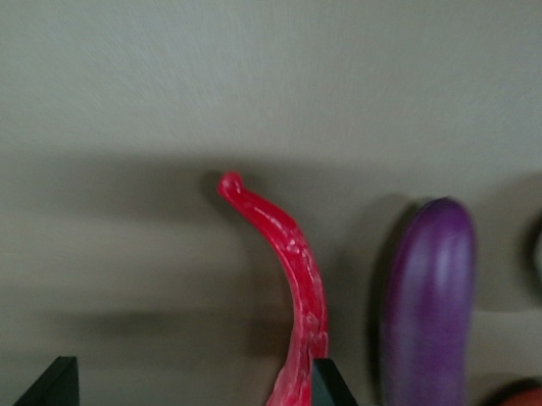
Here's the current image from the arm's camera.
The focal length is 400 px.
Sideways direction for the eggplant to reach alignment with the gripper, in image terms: left.
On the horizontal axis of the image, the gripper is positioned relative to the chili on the left.
